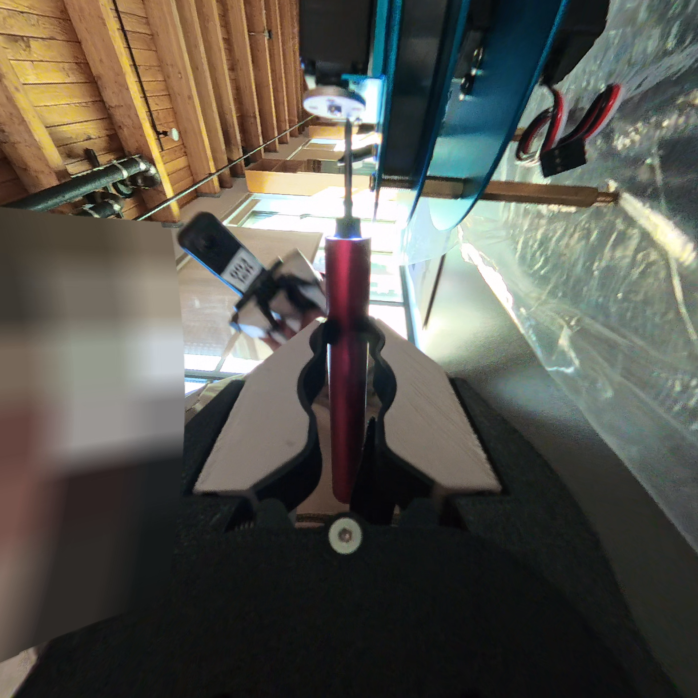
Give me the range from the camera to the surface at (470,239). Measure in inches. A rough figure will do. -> 8 inches
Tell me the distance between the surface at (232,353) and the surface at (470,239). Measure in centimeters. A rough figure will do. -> 249 centimeters
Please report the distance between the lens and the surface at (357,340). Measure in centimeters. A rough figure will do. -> 13 centimeters
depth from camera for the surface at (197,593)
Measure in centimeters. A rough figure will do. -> 4 centimeters
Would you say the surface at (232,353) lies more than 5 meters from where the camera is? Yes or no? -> No
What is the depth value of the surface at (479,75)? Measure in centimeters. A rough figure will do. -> 7 centimeters
